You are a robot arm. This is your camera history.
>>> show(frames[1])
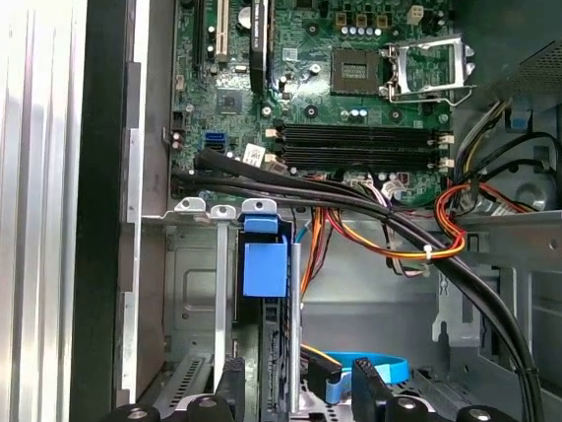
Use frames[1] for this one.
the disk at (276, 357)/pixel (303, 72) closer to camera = the disk at (276, 357)
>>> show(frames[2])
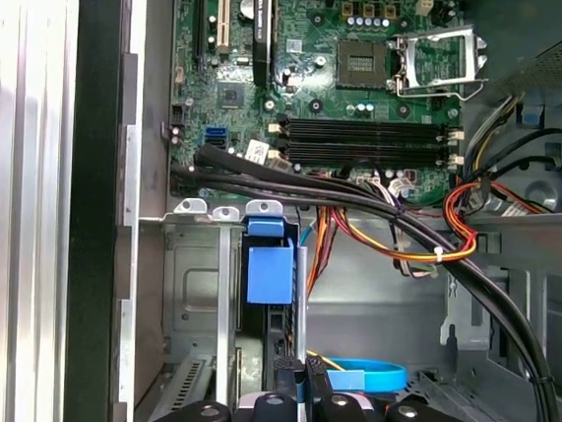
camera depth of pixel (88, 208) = 16 centimetres
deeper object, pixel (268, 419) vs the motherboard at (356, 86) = the motherboard at (356, 86)
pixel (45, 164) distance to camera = 33 centimetres
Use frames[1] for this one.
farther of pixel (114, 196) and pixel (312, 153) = pixel (312, 153)
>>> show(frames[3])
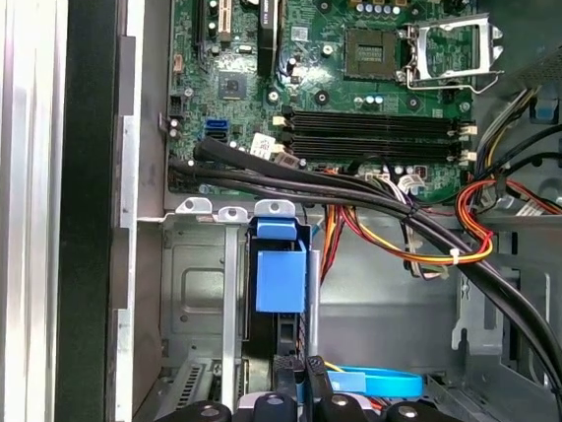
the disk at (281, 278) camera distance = 17 centimetres
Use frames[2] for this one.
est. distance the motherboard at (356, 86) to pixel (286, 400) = 28 centimetres
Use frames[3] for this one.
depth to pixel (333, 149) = 30 centimetres
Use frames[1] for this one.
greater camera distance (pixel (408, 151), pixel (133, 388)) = pixel (408, 151)
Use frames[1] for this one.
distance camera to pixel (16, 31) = 35 centimetres
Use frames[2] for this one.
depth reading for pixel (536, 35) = 26 centimetres
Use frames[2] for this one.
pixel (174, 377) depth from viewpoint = 28 centimetres
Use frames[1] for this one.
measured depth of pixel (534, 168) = 36 centimetres
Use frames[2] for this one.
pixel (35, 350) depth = 33 centimetres
